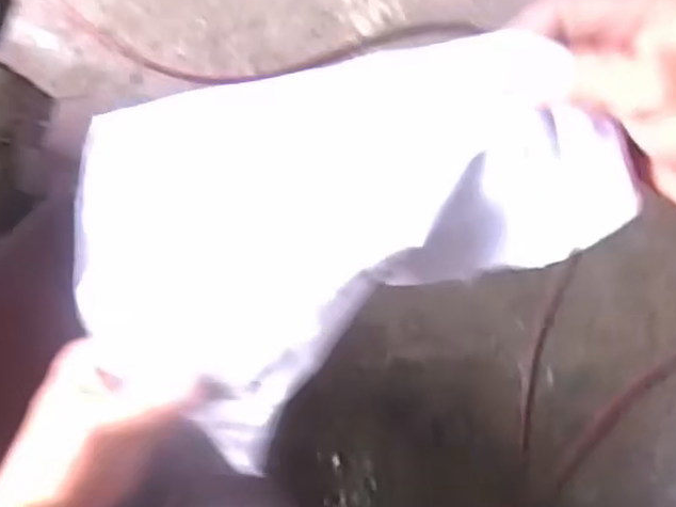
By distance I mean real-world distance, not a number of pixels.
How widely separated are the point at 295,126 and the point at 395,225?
74 mm

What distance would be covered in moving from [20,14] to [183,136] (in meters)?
1.276

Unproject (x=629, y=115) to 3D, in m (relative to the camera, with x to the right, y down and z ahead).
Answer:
(0.117, -0.052, 0.316)

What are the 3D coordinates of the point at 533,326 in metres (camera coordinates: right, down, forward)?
(0.383, 0.160, 1.464)

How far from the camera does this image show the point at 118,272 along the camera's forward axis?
1.219 feet

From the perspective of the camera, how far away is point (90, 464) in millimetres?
337

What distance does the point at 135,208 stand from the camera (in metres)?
0.380

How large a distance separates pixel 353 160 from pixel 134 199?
11.9cm

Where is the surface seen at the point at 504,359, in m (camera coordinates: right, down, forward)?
(0.329, 0.228, 1.463)

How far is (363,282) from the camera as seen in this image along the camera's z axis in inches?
14.25

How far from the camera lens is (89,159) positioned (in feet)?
1.240

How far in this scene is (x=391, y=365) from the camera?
1.459 meters

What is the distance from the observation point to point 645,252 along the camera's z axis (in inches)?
58.39

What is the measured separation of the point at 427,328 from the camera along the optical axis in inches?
57.57

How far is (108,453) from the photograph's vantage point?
34.0cm
